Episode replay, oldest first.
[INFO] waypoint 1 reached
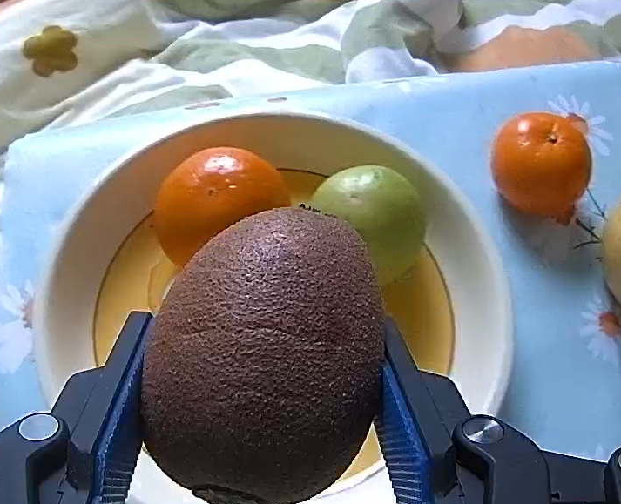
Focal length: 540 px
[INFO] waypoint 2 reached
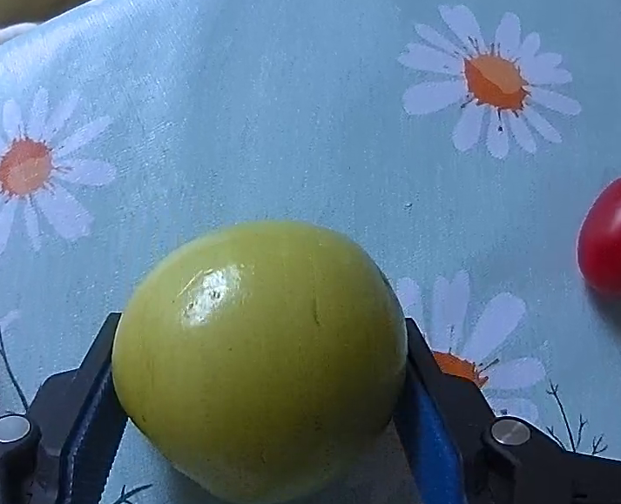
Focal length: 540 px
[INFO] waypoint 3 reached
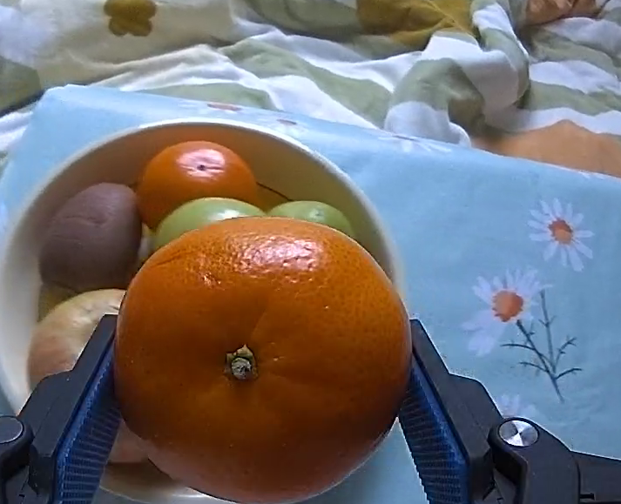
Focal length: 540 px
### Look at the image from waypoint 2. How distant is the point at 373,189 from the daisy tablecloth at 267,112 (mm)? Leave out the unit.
38

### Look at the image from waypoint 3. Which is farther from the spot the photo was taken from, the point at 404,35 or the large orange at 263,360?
point at 404,35

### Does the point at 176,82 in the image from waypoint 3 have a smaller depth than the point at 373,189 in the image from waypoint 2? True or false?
False.

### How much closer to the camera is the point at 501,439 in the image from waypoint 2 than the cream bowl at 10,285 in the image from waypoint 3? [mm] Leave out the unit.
151

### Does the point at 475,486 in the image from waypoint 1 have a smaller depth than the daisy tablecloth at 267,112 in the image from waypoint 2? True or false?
True.

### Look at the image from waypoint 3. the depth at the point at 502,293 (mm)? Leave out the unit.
306

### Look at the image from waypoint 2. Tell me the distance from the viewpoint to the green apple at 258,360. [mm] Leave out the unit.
78

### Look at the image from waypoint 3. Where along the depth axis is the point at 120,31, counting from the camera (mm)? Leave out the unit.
585

